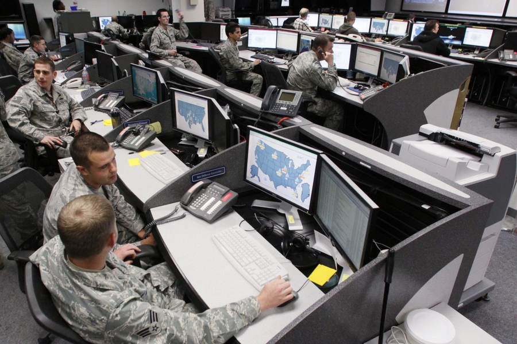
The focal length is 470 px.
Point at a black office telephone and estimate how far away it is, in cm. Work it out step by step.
Pixel: (208, 200)
Endpoints: (180, 202), (236, 199)
Apparent size = sqrt((236 - 180)^2 + (202 - 199)^2) = 56 px
Real size: about 26.4 cm
Depth = focal length * real size / apparent size = 470 * 26.4 / 56 = 221.6 cm
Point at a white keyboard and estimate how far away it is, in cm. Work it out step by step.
Pixel: (249, 257)
Endpoints: (219, 232), (285, 278)
Apparent size = sqrt((285 - 219)^2 + (278 - 232)^2) = 80 px
Real size: about 32.0 cm
Depth = focal length * real size / apparent size = 470 * 32.0 / 80 = 188.0 cm
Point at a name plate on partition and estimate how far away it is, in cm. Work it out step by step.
Pixel: (208, 174)
Endpoints: (192, 179), (226, 169)
Apparent size = sqrt((226 - 192)^2 + (179 - 169)^2) = 35 px
Real size: about 17.1 cm
Depth = focal length * real size / apparent size = 470 * 17.1 / 35 = 229.6 cm
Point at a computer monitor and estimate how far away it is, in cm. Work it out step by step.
Pixel: (344, 213)
Endpoints: (324, 155), (361, 266)
Apparent size = sqrt((361 - 324)^2 + (266 - 155)^2) = 117 px
Real size: about 43.0 cm
Depth = focal length * real size / apparent size = 470 * 43.0 / 117 = 172.7 cm
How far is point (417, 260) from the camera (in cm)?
151.5
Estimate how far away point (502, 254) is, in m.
2.834
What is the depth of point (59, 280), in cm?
154.4
